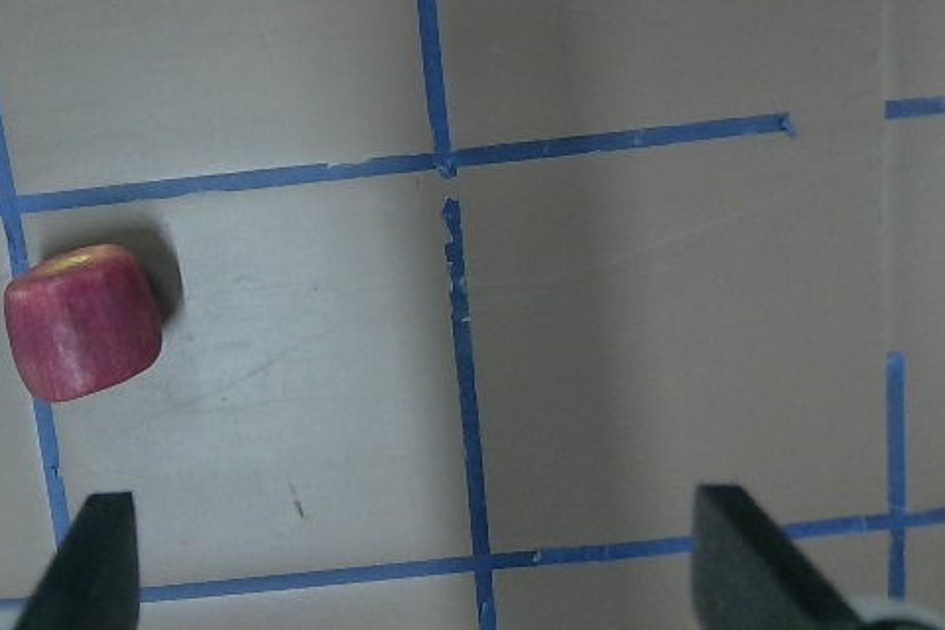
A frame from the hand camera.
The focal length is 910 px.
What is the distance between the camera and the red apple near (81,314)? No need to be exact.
0.44 m

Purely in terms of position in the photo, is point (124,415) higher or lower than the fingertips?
higher

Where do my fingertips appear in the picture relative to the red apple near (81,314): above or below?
below

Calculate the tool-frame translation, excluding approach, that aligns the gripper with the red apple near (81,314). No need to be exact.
left 0.14 m, then down 0.04 m

